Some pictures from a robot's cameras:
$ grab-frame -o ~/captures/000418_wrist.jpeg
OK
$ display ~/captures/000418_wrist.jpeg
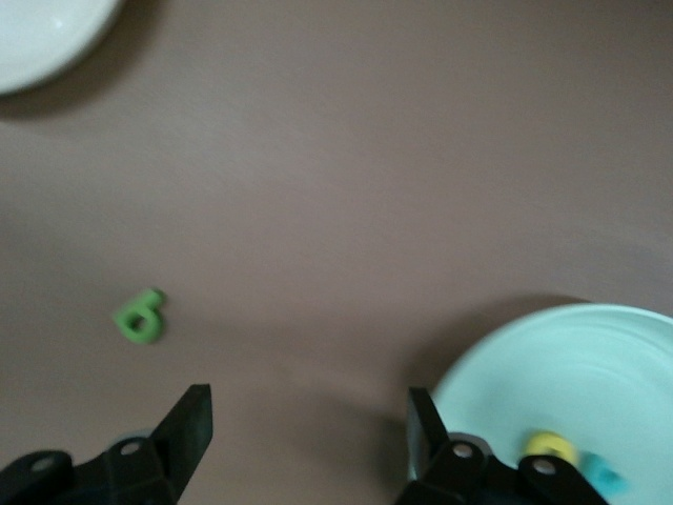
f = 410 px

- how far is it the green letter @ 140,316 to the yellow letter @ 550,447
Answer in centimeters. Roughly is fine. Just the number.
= 26
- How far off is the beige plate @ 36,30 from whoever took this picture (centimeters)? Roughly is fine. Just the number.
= 25
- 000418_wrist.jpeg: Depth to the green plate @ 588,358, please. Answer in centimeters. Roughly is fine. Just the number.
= 24
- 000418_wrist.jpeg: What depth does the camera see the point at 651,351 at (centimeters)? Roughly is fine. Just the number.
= 23
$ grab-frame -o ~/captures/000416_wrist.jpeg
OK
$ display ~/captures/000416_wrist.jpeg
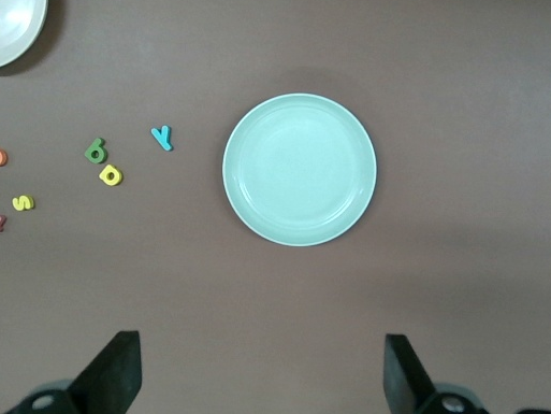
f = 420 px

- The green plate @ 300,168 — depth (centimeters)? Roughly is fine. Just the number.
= 56
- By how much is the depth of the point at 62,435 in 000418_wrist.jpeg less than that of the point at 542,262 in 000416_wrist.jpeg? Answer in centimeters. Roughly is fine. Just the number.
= 30
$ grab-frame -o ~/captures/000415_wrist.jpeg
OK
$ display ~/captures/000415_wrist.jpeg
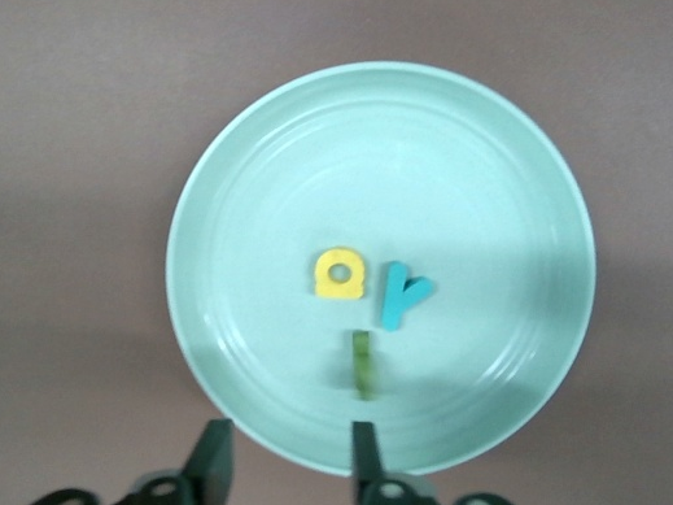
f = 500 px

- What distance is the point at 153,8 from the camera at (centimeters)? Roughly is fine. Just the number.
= 24
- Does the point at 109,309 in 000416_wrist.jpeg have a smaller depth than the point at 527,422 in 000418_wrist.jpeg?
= No
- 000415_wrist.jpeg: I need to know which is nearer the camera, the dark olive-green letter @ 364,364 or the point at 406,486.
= point at 406,486
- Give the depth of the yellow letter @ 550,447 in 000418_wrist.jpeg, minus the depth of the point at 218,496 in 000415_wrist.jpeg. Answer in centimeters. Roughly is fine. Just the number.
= 9
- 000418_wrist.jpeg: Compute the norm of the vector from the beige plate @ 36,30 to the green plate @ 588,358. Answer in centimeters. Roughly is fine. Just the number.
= 39
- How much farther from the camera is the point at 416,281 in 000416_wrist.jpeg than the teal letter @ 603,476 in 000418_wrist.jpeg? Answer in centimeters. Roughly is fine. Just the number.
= 34
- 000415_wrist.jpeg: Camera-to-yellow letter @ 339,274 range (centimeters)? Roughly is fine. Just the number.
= 26
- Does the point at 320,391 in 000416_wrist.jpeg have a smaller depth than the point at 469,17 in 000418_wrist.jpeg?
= No
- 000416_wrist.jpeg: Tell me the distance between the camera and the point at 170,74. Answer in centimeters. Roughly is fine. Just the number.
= 55
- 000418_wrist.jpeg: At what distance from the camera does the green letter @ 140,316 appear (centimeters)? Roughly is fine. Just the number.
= 25
